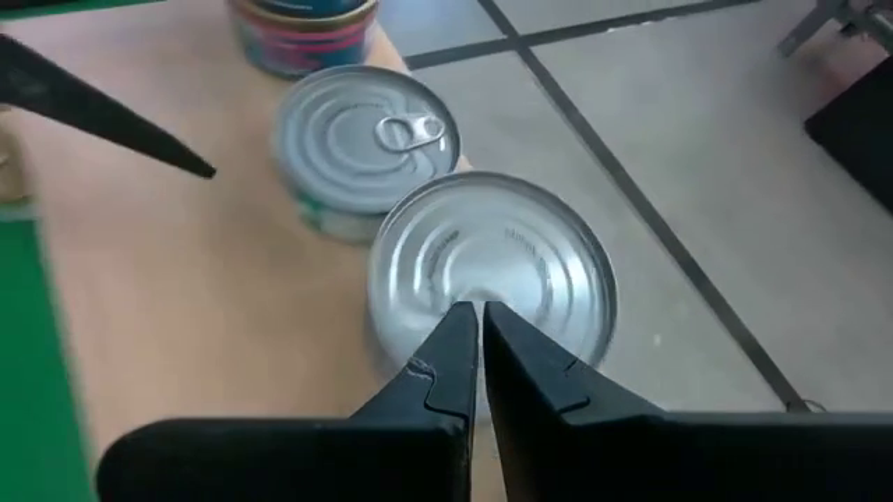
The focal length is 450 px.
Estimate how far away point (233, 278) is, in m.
0.201
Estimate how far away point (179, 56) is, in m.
0.251
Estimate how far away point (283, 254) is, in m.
0.211
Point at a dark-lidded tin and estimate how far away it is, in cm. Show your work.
Position in the image: (296, 46)
Opposite edges: (239, 39), (370, 39)
Size in pixels = 370 - 239 = 131 px
Real size ≈ 7.0 cm
Distance = focal length × real size / size in pixels = 450 × 7.0 / 131 = 24.0 cm
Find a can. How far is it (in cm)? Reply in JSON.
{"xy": [367, 140], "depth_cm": 20.4}
